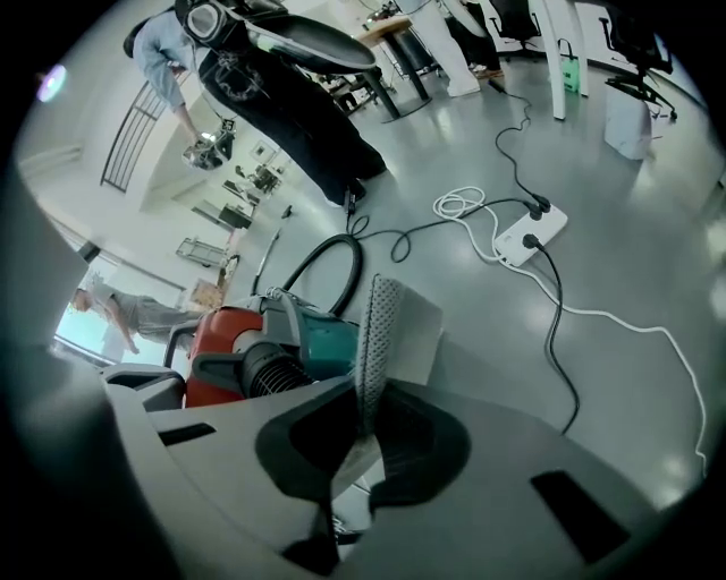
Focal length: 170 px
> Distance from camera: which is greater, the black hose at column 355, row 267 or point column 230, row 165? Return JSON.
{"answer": "point column 230, row 165"}
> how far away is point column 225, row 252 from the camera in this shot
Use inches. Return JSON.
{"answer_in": 102.6}
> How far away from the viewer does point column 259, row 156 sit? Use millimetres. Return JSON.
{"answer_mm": 2539}
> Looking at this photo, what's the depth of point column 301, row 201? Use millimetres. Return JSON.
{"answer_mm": 1455}
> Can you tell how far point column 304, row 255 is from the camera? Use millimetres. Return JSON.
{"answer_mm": 961}
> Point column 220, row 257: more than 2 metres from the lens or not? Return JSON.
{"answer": true}
